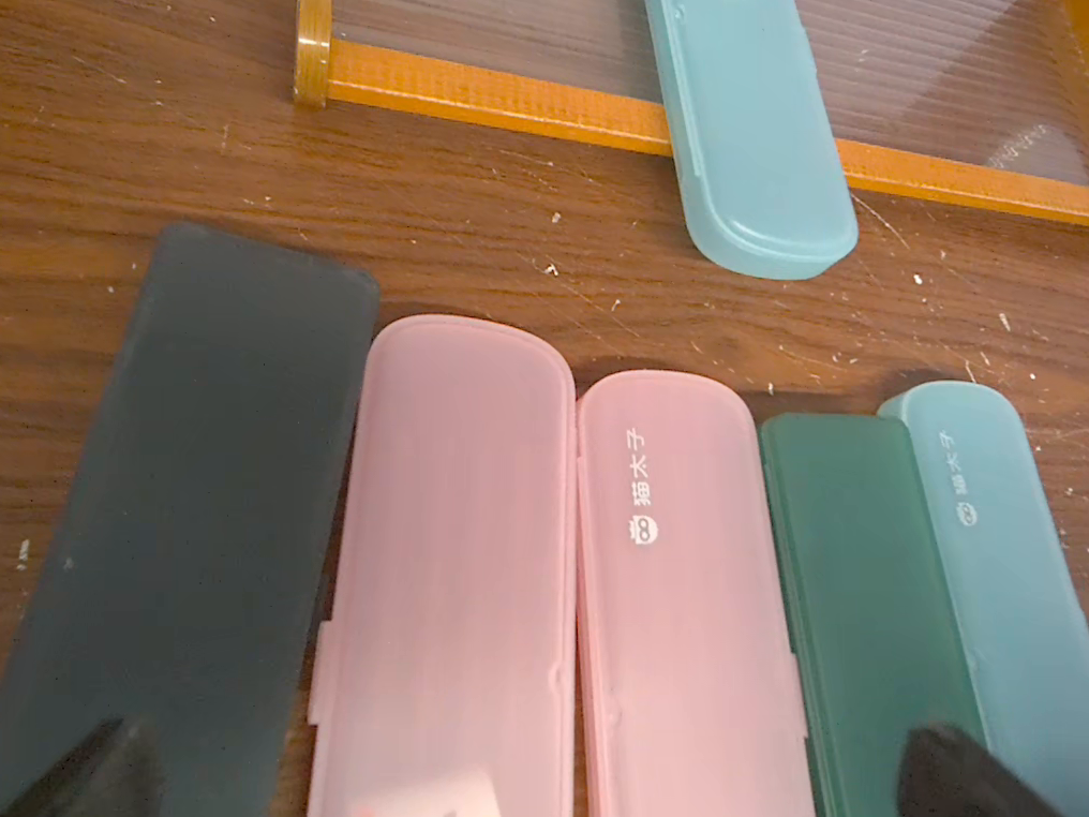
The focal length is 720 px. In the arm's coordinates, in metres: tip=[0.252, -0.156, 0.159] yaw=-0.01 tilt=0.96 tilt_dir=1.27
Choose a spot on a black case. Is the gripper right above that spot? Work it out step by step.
Black case: at (168, 620)
Where the gripper would land: (380, 707)
Offset right in the image ≈ -0.057 m
Offset up in the image ≈ 0.019 m
Image right, in the arm's axes = (cos(yaw), sin(yaw)) = (cos(-0.01), sin(-0.01)) = (1.000, -0.010)
Image up, in the arm's axes = (-sin(yaw), cos(yaw)) = (0.010, 1.000)
Move = offset right × image right + offset up × image up = -0.057 × (1.000, -0.010) + 0.019 × (0.010, 1.000) = (-0.057, 0.020) m
Target = tip + move = (0.252, -0.156) + (-0.057, 0.020) = (0.195, -0.136) m
Length of the move = √((-0.057)² + 0.020²) = 0.060 m
Lined up (within 0.02 m)? 0.060 ≥ 0.02, so no
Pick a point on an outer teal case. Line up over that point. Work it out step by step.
Outer teal case: at (755, 147)
Where the gripper would land: (380, 707)
Offset right in the image ≈ 0.133 m
Offset up in the image ≈ 0.197 m
Image right, in the arm's axes = (cos(yaw), sin(yaw)) = (cos(-0.01), sin(-0.01)) = (1.000, -0.010)
Image up, in the arm's axes = (-sin(yaw), cos(yaw)) = (0.010, 1.000)
Move = offset right × image right + offset up × image up = 0.133 × (1.000, -0.010) + 0.197 × (0.010, 1.000) = (0.135, 0.196) m
Target = tip + move = (0.252, -0.156) + (0.135, 0.196) = (0.387, 0.040) m
Length of the move = √(0.135² + 0.196²) = 0.238 m
Lined up already (within 0.02 m)? 0.238 ≥ 0.02, so no
